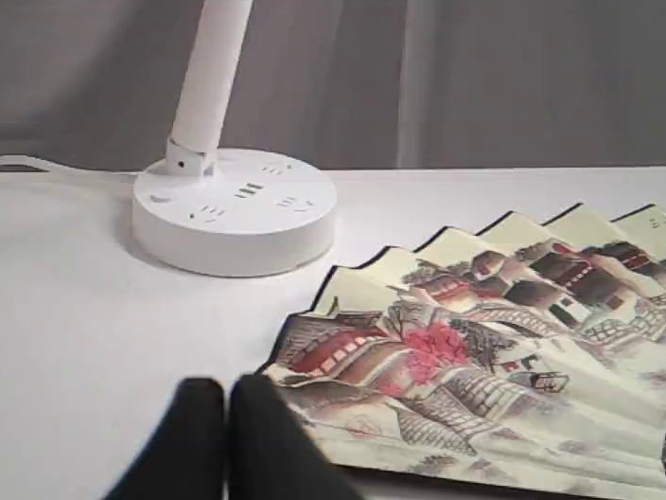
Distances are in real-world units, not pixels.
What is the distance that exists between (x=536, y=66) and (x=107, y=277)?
1015 mm

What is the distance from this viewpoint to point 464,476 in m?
0.408

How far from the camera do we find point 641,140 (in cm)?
149.2

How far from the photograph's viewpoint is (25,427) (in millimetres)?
405

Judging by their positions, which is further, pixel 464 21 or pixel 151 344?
pixel 464 21

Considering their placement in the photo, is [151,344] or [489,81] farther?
[489,81]

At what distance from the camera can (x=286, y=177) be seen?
24.38 inches

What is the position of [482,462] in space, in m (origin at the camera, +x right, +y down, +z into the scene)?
(0.069, 0.100, 0.419)

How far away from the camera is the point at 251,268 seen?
1.800 ft

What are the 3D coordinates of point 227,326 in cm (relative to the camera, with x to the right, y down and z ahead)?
(-6.2, 4.5, 50.0)

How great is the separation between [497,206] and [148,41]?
73.9cm

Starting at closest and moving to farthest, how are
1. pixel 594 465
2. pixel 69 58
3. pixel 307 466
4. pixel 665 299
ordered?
pixel 307 466
pixel 594 465
pixel 665 299
pixel 69 58

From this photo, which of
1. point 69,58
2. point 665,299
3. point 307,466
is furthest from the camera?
point 69,58

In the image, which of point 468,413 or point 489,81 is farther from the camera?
point 489,81

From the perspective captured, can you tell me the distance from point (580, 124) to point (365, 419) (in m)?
1.119

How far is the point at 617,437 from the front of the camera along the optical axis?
44.5cm

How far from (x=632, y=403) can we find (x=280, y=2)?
913mm

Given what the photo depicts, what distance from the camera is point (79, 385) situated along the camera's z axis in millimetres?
437

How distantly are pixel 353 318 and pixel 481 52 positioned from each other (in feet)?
3.080

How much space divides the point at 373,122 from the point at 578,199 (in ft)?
2.241

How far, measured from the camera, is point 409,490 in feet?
1.310

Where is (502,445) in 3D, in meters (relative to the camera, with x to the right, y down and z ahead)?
(0.081, 0.094, 0.432)

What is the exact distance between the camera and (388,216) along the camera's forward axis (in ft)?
2.135
